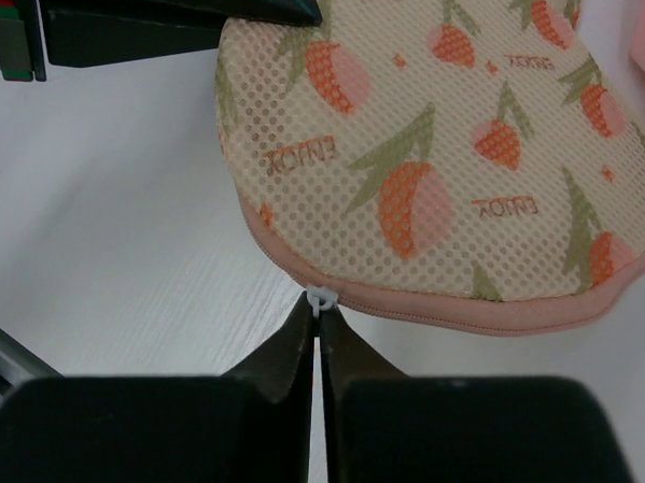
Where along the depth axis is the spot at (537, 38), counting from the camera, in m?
Around 0.172 metres.
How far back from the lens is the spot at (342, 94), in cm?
Around 13.0 centimetres.
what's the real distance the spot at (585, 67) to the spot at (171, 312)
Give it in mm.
Around 235 millimetres.
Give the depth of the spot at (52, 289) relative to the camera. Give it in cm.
Around 25.6 centimetres.
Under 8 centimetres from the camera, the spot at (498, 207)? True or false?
False.
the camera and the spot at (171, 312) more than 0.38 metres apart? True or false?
False.
